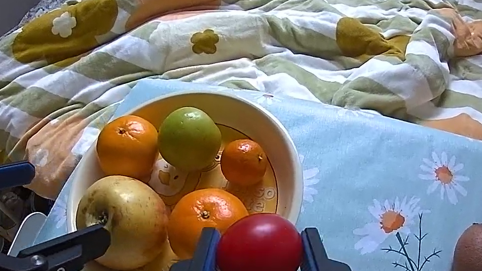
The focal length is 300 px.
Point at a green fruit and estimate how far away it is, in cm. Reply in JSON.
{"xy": [189, 137], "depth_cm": 23.2}
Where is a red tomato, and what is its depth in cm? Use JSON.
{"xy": [260, 251], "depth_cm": 10.4}
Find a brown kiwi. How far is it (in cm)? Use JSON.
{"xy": [479, 268], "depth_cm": 16.5}
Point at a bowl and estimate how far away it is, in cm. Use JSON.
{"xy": [241, 119], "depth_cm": 27.4}
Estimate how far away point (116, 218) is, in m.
0.181
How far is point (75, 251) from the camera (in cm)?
12.0
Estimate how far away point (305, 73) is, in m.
0.583
